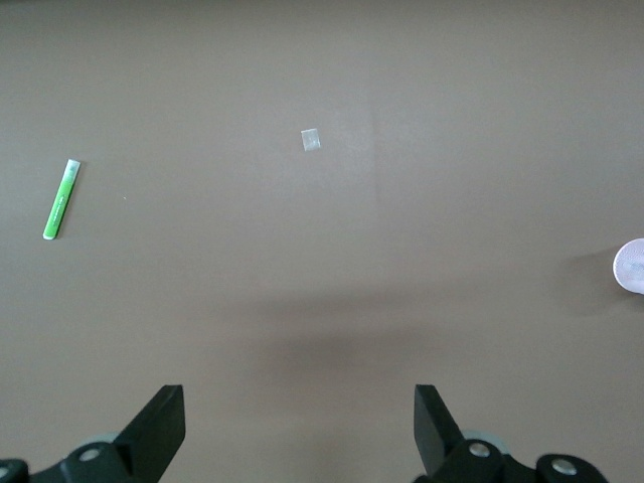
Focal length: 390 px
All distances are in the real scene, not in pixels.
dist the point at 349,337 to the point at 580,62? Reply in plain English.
Straight-line distance, the point at 349,337 to the point at 580,62: 19.9 in.
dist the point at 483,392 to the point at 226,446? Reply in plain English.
Straight-line distance, the point at 483,392 to the point at 226,446: 16.4 in.
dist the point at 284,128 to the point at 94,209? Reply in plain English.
Straight-line distance, the point at 284,128 to the point at 94,209: 12.6 in.
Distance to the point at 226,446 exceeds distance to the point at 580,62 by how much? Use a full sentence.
How much farther the point at 226,446 is than the point at 580,62 from the camera: 3.8 in.
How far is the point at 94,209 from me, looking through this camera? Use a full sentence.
The estimated depth of the point at 94,209 from the camera is 23.5 in.
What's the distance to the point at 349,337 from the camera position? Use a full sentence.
Seen from the camera, the point at 349,337 lies at a depth of 23.5 in.
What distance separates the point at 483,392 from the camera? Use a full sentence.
In this image, the depth of the point at 483,392 is roughly 23.4 in.
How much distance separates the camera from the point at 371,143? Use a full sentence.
From the viewpoint of this photo, the point at 371,143 is 22.1 in away.
